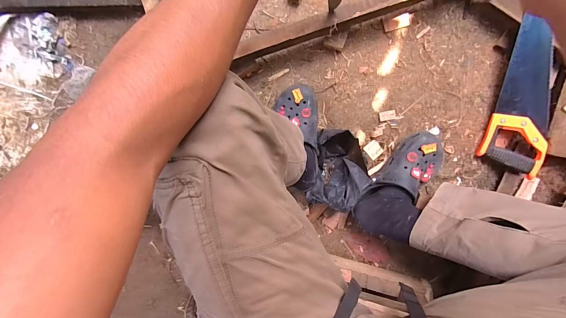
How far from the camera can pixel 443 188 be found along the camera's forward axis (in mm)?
566

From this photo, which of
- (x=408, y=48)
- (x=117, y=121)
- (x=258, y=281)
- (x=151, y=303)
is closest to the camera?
(x=117, y=121)

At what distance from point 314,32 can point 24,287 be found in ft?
2.004

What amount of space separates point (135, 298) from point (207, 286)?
27.31 inches

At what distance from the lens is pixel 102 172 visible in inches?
5.54

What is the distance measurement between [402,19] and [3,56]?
107.7cm

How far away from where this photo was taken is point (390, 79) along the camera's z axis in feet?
2.196

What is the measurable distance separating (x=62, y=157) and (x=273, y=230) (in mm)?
196

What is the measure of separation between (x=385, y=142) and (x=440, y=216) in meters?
0.215

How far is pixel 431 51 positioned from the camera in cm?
65.3

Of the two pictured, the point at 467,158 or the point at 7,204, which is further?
the point at 467,158

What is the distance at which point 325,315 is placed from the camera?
1.083 feet

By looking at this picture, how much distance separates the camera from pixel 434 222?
533 mm

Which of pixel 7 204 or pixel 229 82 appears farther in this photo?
pixel 229 82

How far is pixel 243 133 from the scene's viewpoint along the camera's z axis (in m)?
0.249

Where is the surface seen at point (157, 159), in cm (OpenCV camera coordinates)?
(-8.0, 0.0, 17.9)

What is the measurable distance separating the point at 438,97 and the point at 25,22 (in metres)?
1.075

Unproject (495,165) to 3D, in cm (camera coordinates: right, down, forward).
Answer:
(49.7, 1.4, 66.2)

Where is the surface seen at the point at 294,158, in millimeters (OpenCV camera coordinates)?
(20, -2, 475)

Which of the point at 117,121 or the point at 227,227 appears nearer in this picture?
the point at 117,121

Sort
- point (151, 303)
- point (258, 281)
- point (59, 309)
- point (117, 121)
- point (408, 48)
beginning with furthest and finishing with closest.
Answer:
1. point (151, 303)
2. point (408, 48)
3. point (258, 281)
4. point (117, 121)
5. point (59, 309)

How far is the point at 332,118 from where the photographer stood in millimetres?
693

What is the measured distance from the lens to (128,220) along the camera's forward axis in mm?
143
